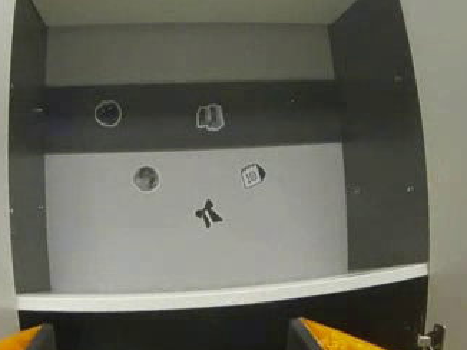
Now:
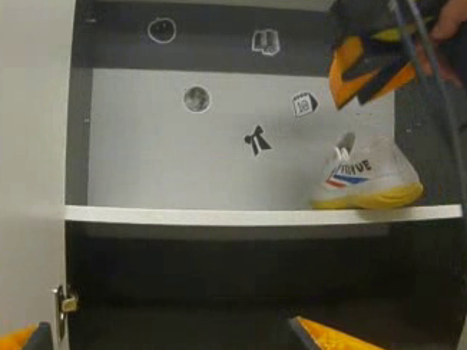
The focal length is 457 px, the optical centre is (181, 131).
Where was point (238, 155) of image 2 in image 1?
[190, 231]
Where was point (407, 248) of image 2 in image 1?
[358, 313]
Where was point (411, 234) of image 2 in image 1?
[361, 300]
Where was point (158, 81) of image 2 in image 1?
[108, 163]
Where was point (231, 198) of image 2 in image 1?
[184, 277]
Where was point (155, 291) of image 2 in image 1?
out of view
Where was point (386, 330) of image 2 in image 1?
out of view
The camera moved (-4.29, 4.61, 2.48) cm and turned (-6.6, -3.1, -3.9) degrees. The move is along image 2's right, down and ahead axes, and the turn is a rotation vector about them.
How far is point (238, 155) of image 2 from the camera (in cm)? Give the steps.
In image 1: (190, 231)
Lens distortion: too large to triangulate
Depth ≈ 66.9 cm
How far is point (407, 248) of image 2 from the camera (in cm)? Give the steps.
In image 1: (358, 313)
Lens distortion: too large to triangulate
Depth ≈ 57.1 cm
